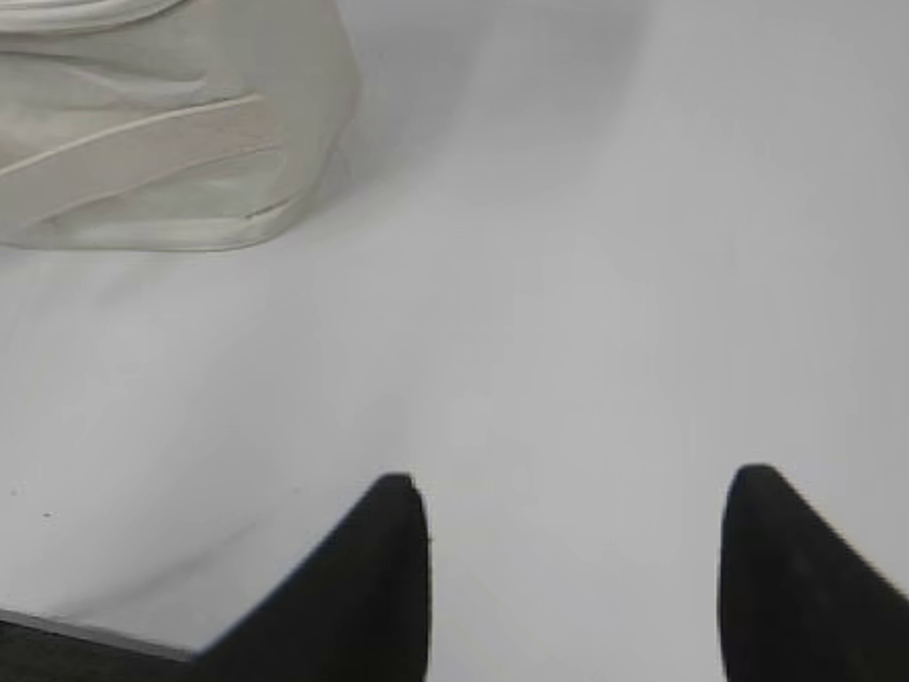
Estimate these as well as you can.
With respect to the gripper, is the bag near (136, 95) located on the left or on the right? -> left
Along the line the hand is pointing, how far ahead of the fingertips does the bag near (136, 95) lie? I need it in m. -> roughly 0.299 meters
